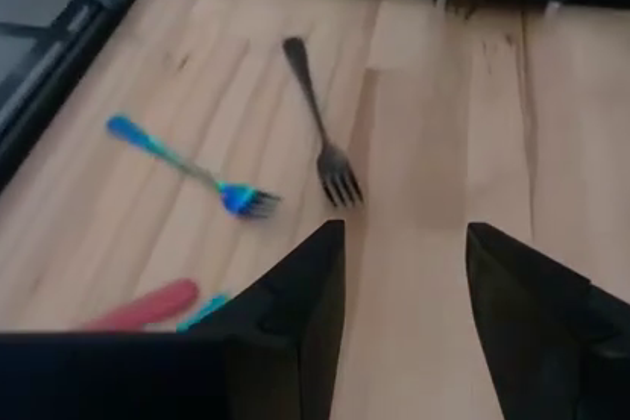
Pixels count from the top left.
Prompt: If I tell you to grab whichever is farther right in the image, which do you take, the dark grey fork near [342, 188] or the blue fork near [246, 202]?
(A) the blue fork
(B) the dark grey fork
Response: (B) the dark grey fork

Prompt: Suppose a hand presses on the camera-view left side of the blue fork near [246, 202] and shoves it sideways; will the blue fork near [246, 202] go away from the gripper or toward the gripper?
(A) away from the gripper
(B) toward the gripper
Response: (B) toward the gripper

